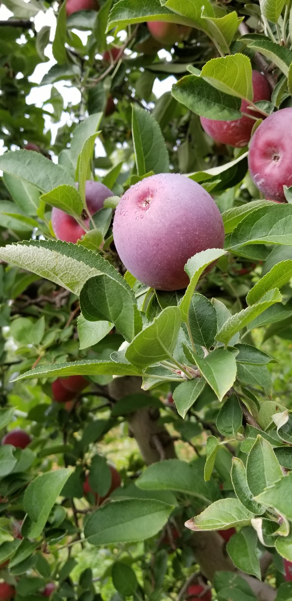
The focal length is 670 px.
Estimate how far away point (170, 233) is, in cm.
43.6
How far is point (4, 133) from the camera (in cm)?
94.0
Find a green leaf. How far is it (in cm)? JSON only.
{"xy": [83, 369], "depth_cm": 39.0}
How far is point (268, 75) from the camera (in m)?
0.588
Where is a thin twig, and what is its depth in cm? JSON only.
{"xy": [116, 58], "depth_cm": 77.9}
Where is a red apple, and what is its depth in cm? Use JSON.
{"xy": [166, 228], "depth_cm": 43.5}
